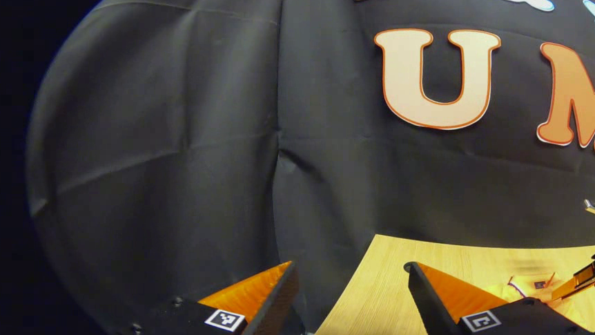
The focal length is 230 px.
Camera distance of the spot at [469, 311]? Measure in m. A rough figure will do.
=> 0.06 m
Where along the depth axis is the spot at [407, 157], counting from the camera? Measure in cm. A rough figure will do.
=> 57 cm
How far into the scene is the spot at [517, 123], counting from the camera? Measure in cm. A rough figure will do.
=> 33 cm
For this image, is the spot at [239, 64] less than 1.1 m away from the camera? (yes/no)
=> Yes
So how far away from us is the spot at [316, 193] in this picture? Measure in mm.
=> 683 mm
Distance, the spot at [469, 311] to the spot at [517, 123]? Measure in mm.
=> 569 mm
